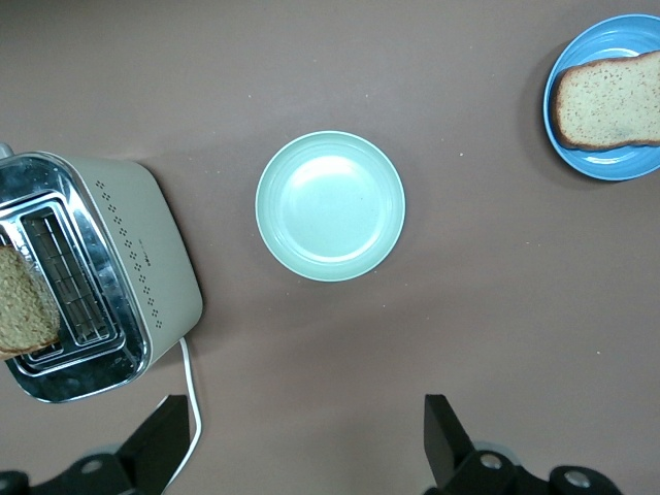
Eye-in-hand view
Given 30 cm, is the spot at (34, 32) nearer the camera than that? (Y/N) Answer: N
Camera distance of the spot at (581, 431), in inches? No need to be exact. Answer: around 24 in
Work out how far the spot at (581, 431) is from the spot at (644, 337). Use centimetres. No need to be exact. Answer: around 17 cm
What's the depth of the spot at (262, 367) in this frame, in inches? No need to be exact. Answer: around 23 in
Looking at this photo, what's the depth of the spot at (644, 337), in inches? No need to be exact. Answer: around 23 in
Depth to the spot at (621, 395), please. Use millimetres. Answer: around 589 mm
